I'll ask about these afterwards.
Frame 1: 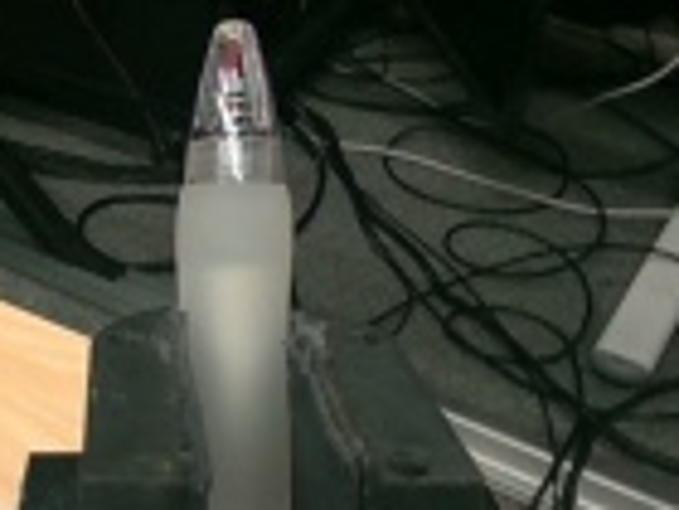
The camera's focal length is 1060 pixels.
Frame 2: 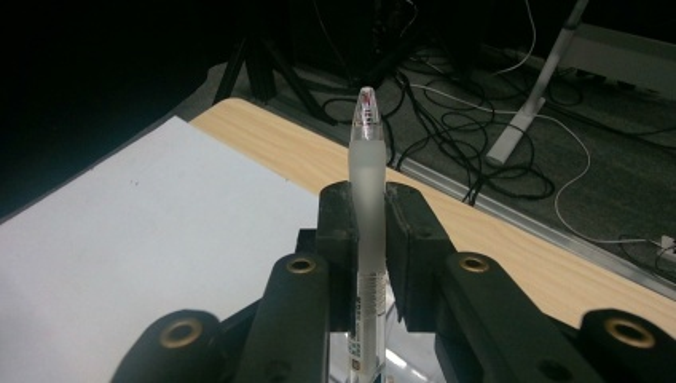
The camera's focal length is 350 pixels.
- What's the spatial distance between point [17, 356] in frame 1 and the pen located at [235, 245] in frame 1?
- Around 327 mm.
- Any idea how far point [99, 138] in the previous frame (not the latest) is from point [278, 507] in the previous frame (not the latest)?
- Around 1637 mm.
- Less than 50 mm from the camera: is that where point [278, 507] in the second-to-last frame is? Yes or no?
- No.
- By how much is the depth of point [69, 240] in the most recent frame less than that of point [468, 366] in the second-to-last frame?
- 1002 mm.
